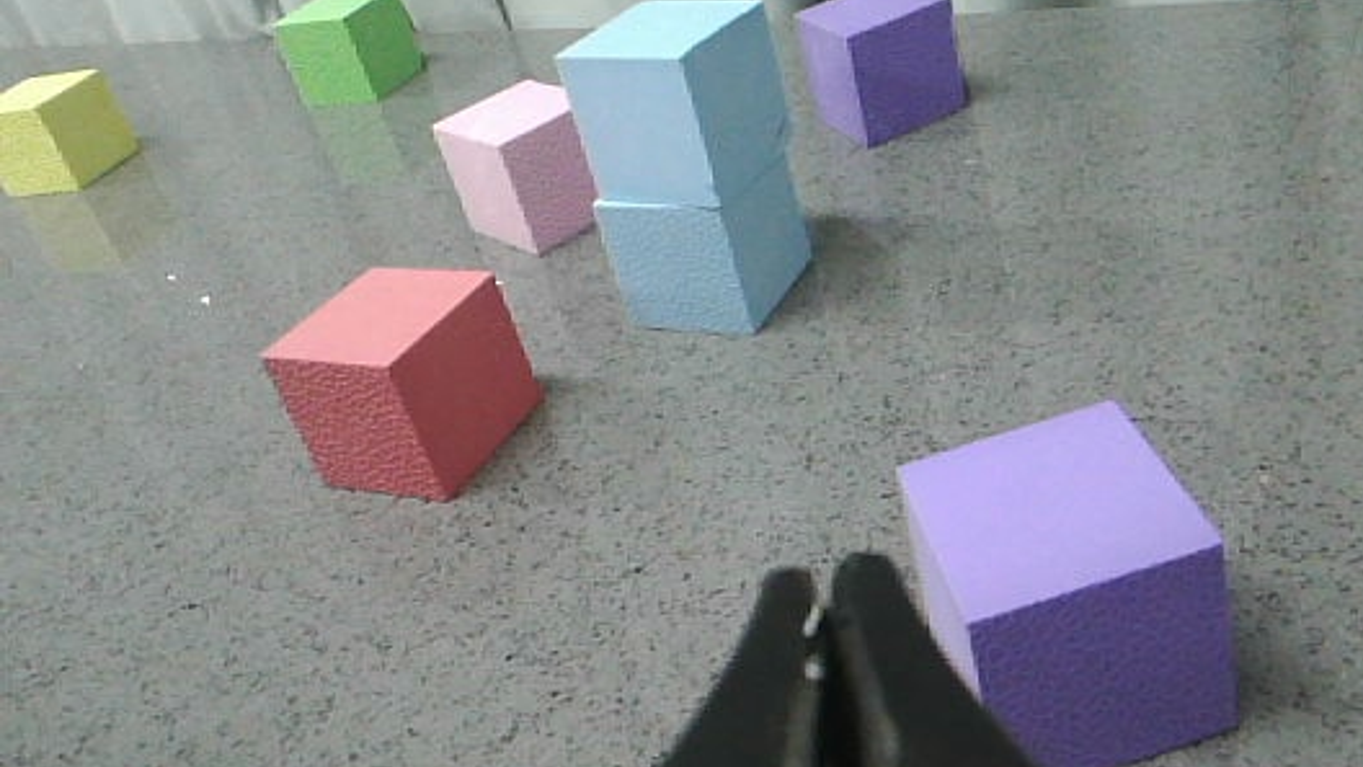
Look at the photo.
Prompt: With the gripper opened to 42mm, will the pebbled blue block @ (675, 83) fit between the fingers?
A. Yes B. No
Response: B.

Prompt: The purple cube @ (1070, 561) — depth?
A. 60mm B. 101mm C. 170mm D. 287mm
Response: D.

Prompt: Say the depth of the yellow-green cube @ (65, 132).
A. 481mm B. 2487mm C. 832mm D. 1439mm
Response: C.

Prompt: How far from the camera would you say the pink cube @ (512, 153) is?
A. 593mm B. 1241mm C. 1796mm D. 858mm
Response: A.

